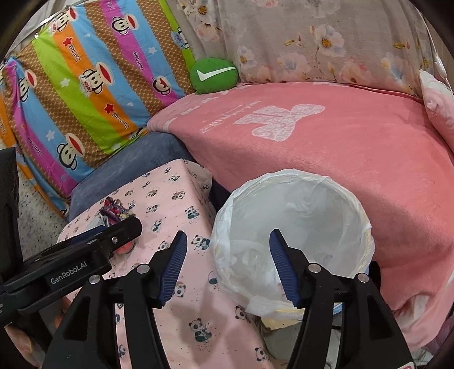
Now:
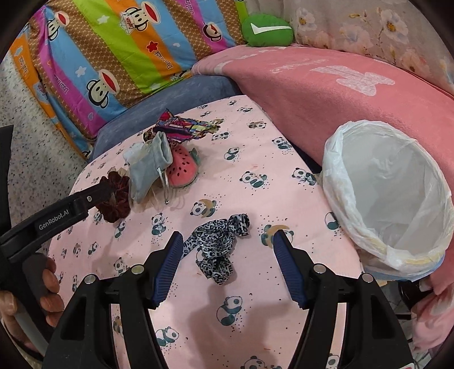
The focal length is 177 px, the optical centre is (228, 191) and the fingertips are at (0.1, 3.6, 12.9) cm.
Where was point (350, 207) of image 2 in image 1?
[221, 269]
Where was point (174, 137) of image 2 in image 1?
[111, 221]
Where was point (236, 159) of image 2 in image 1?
[158, 230]
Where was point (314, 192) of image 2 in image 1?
[204, 255]
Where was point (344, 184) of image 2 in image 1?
[220, 250]
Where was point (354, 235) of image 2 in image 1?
[223, 289]
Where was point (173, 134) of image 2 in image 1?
[110, 219]
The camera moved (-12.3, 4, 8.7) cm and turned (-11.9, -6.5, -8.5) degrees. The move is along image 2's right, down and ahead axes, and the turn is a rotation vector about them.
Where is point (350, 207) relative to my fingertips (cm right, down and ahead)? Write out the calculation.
Same point in image 1: (221, 269)
Lens distortion: too large to triangulate
Depth by eye: about 15.2 cm
Right of the camera: about 12.8 cm
Down from the camera: about 1.7 cm
From the fingertips = (right, down, depth) - fingertips = (12.8, 1.7, 15.2) - (0.1, 3.6, 12.9) = (12.7, -1.9, 2.3) cm
If I closed now, would that point be between the fingertips? no
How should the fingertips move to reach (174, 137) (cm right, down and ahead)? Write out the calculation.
Same point in image 1: (111, 221)
Lens distortion: too large to triangulate
Depth by eye: about 22.6 cm
Right of the camera: about -7.3 cm
Down from the camera: about -7.3 cm
From the fingertips = (right, down, depth) - fingertips = (-7.3, -7.3, 22.6) - (0.1, 3.6, 12.9) = (-7.4, -10.9, 9.7) cm
If I closed now, would that point be between the fingertips? no
